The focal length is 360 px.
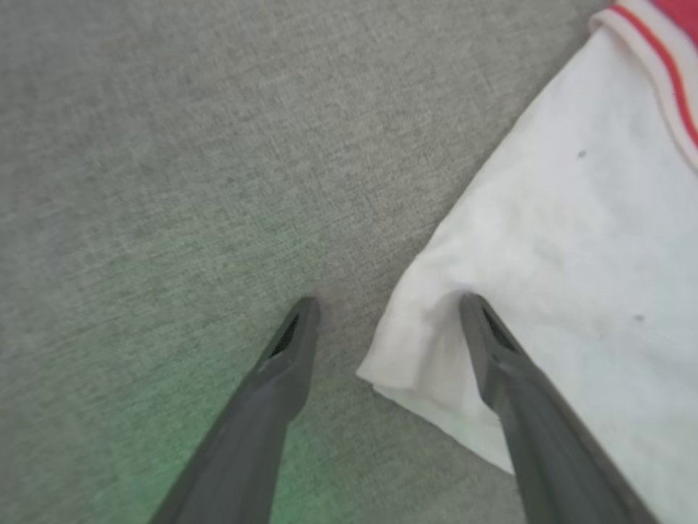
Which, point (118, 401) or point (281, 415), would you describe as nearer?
point (281, 415)

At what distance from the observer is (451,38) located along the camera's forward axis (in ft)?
0.355

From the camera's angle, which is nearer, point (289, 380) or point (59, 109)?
point (289, 380)

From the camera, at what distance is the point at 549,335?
106 mm

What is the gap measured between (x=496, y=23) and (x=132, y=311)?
13.8cm

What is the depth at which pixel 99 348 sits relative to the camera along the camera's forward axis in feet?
0.329

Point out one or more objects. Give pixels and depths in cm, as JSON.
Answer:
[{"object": "white sleeve", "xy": [583, 292], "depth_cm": 10.3}, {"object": "green glow", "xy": [176, 444], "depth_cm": 9.7}]

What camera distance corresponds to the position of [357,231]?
0.101 meters

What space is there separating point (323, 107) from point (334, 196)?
2.8 cm

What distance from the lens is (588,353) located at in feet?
0.345

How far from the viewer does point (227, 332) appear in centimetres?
9.9

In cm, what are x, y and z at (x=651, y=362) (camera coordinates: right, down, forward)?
(9.5, 3.2, 10.2)

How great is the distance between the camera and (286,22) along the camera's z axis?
11.1 centimetres

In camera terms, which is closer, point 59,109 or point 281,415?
point 281,415

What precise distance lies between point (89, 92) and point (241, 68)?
45 mm

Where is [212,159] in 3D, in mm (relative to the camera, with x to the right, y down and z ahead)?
(-38, -29, 105)

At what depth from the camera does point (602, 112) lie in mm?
105

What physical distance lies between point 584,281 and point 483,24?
8.9 centimetres
